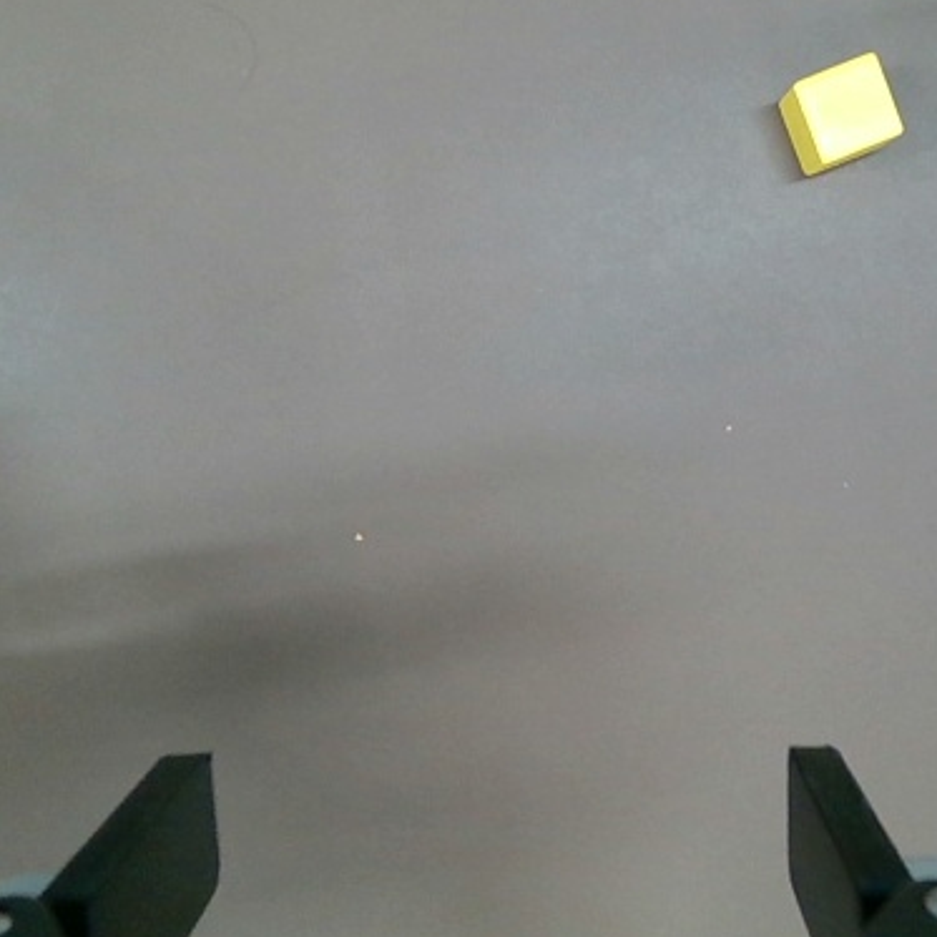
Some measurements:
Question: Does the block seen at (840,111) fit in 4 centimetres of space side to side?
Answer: no

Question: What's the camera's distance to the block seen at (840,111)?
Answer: 54.9 centimetres

